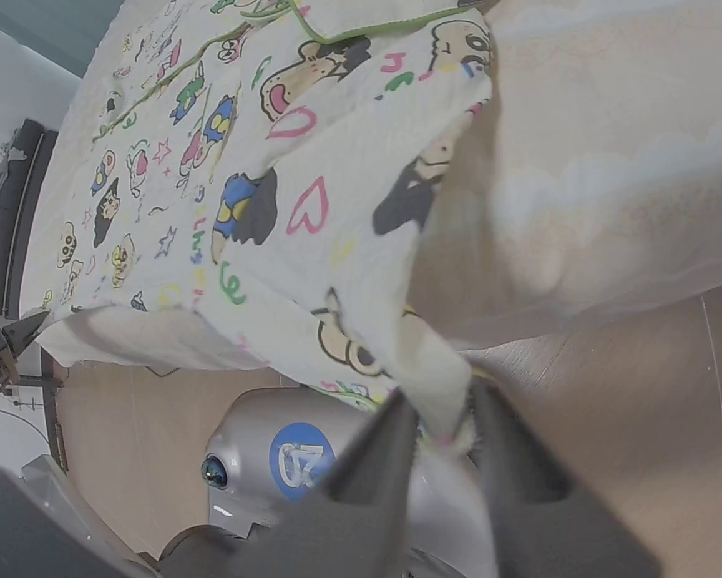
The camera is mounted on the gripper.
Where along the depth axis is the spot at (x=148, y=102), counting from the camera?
Around 26.8 cm.
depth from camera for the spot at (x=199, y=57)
Approximately 22.8 cm.
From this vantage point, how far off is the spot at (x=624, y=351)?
39.0 cm from the camera.
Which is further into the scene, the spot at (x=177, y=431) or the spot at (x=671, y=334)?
It's the spot at (x=177, y=431).
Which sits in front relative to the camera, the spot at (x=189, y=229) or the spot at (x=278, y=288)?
Going with the spot at (x=278, y=288).
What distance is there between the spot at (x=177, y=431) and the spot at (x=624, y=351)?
Roughly 114.9 cm.
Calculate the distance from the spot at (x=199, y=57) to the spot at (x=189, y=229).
Somewhere around 16.9 cm.
